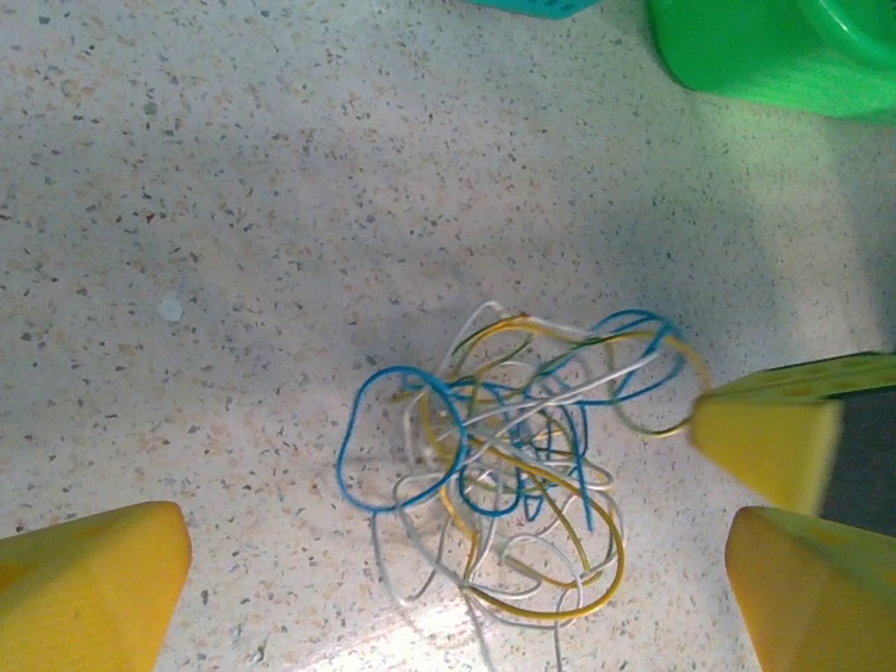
1. Is the tool tip left of the green basket at (819, 56)?
yes
2. Determine the axial distance between the fingertips and the green basket at (819, 56).
~237 millimeters
3. Self-check: in my camera frame, up or down to aim at the green basket at (819, 56)?
up
